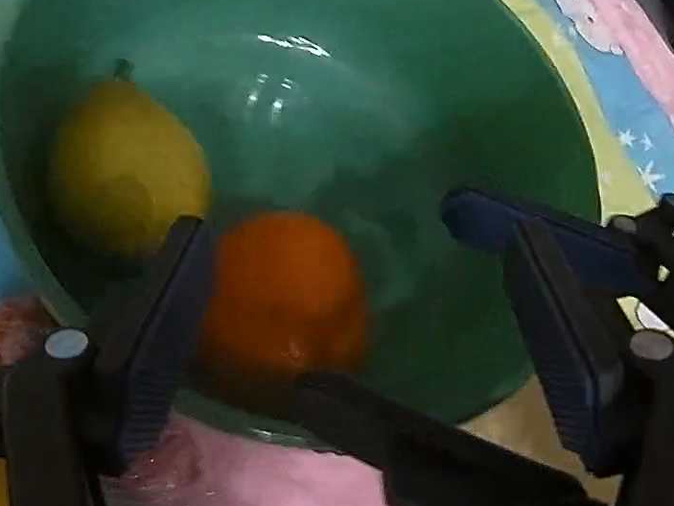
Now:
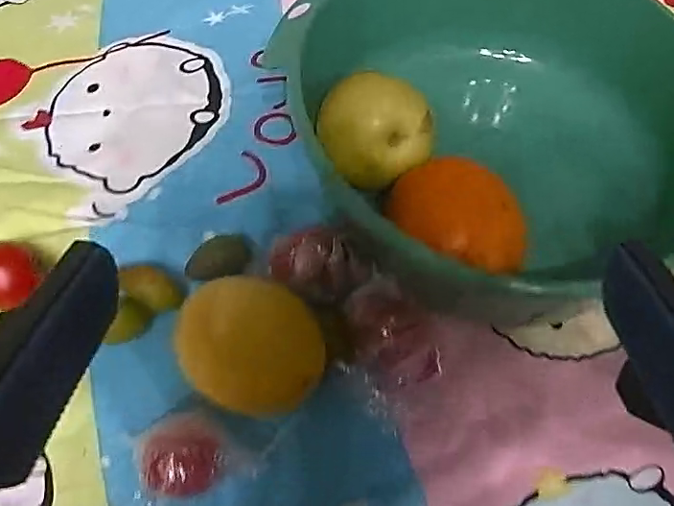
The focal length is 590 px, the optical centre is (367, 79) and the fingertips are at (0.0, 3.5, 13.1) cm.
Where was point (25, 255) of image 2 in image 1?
out of view
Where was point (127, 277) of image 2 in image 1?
out of view
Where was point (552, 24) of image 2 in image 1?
[356, 8]
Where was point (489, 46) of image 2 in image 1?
[273, 31]
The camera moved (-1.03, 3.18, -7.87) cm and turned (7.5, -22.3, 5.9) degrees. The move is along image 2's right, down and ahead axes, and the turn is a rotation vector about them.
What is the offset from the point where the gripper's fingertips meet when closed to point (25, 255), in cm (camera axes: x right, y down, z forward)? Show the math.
Same point in image 1: out of view, so can't triangulate
Depth by eye ≈ 21.4 cm
Right of the camera ≈ -14.7 cm
Down from the camera ≈ 7.6 cm
Offset = (right, down, depth) - fingertips = (-14.7, 7.6, 21.4) - (0.0, 3.5, 13.1) = (-14.7, 4.1, 8.3) cm
Between the fingers? no
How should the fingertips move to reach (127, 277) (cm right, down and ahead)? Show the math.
Same point in image 1: out of view, so can't triangulate
Depth by eye ≈ 22.5 cm
Right of the camera ≈ -10.2 cm
Down from the camera ≈ 8.4 cm
Offset = (right, down, depth) - fingertips = (-10.2, 8.4, 22.5) - (0.0, 3.5, 13.1) = (-10.2, 4.9, 9.4) cm
Between the fingers? no
